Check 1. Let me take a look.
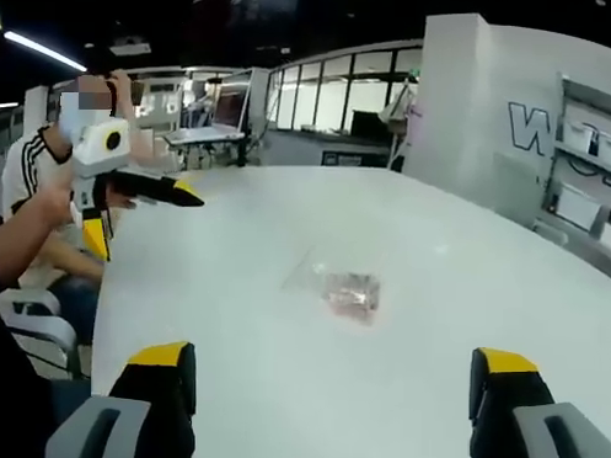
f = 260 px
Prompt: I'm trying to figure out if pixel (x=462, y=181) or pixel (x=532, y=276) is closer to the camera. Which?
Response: Depth-wise, of pixel (x=462, y=181) and pixel (x=532, y=276), the nearer is pixel (x=532, y=276).

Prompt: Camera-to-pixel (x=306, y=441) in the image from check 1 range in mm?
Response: The camera is separated from pixel (x=306, y=441) in the image from check 1 by 150 mm.

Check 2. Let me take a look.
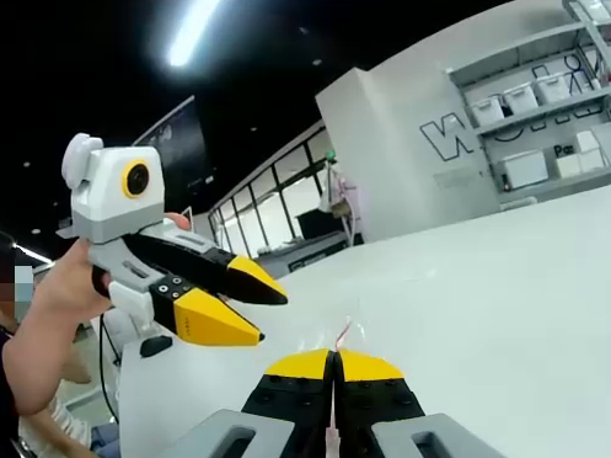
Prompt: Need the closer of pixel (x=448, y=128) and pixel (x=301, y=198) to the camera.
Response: Between pixel (x=448, y=128) and pixel (x=301, y=198), the one closer to the camera is pixel (x=448, y=128).

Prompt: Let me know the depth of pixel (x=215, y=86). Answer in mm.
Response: The depth of pixel (x=215, y=86) is 2524 mm.

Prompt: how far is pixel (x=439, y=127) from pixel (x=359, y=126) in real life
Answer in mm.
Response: A string stretched from pixel (x=359, y=126) to pixel (x=439, y=127) would measure 898 mm.

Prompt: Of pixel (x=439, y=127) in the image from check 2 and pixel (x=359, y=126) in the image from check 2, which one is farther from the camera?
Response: Depth comparison of pixel (x=359, y=126) in the image from check 2 and pixel (x=439, y=127) in the image from check 2: the farther is pixel (x=359, y=126) in the image from check 2.

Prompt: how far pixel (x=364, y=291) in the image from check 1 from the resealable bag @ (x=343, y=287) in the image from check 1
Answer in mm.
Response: Going straight from pixel (x=364, y=291) in the image from check 1 to the resealable bag @ (x=343, y=287) in the image from check 1 covers 30 mm.

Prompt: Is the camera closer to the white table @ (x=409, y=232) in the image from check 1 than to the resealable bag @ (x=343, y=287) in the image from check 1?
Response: no

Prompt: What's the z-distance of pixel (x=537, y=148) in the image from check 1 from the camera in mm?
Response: The distance from the camera to pixel (x=537, y=148) in the image from check 1 is 1653 mm.

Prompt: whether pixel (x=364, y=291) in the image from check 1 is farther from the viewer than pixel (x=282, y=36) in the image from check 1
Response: no

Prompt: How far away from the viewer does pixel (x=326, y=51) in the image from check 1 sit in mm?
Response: In camera coordinates, pixel (x=326, y=51) in the image from check 1 has a depth of 4090 mm.

